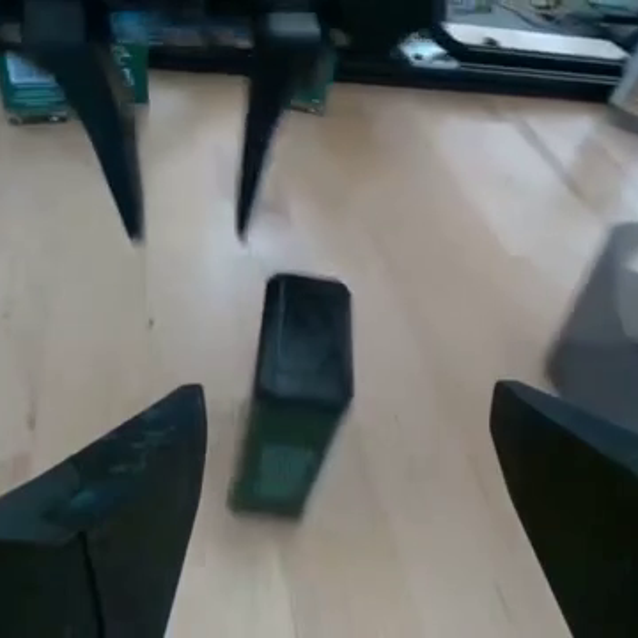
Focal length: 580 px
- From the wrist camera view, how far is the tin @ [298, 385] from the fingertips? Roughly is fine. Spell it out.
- Six centimetres
